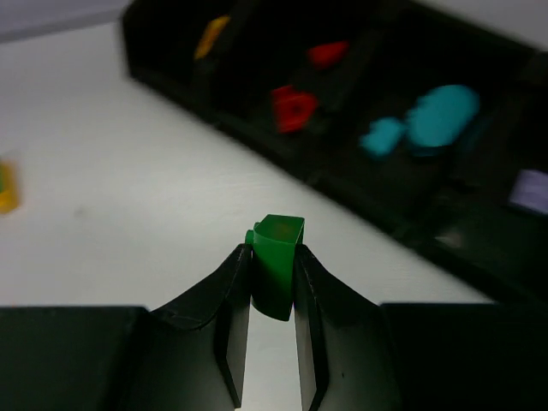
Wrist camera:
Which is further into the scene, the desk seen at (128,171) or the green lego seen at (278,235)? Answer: desk
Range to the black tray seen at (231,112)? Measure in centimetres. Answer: 36.8
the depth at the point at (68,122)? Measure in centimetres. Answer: 44.1
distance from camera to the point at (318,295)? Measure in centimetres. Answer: 8.7
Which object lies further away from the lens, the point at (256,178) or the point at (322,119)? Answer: point at (256,178)
